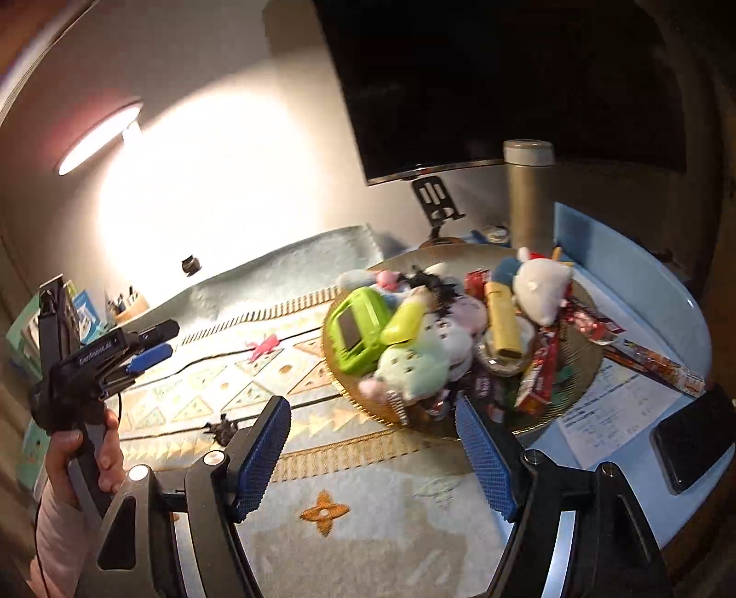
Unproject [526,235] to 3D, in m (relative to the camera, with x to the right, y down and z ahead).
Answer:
(0.216, -0.126, 0.340)

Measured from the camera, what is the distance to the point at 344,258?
0.465m

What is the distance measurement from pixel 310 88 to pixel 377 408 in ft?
1.553

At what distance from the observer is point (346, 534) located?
0.607ft

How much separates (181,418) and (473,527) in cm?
38.5

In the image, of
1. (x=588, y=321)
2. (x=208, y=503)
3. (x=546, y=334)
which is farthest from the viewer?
(x=546, y=334)

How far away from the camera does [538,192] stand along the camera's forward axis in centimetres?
29.1

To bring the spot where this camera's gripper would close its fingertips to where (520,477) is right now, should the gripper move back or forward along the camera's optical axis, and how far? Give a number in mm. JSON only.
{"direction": "back", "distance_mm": 68}

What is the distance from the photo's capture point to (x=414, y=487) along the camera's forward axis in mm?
206

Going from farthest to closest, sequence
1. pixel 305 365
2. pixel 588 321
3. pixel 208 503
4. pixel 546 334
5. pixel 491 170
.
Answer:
pixel 491 170 → pixel 305 365 → pixel 546 334 → pixel 588 321 → pixel 208 503

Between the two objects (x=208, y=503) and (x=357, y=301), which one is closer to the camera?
(x=208, y=503)

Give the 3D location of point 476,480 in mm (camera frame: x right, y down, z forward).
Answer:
(86, 126, 196)

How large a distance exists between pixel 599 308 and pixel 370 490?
0.357 m

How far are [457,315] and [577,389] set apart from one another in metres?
0.113

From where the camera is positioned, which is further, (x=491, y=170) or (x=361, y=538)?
(x=491, y=170)

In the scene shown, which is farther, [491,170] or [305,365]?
[491,170]

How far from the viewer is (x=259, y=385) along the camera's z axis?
34.4 cm

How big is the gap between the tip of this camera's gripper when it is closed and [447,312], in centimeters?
12.2

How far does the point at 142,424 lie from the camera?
32.9 centimetres

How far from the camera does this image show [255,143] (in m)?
0.375

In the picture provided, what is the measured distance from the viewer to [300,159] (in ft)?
1.344

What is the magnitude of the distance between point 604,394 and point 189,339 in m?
0.620

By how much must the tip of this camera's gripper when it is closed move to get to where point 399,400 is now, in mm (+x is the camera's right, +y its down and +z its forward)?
(19, 17, 68)

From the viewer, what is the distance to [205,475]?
0.193 ft

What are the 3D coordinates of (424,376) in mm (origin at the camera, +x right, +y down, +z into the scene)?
(36, 35, 191)

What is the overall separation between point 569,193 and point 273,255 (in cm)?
63.0

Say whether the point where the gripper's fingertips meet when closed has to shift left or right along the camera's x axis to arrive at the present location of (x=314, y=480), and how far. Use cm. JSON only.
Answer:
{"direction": "left", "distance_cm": 5.4}
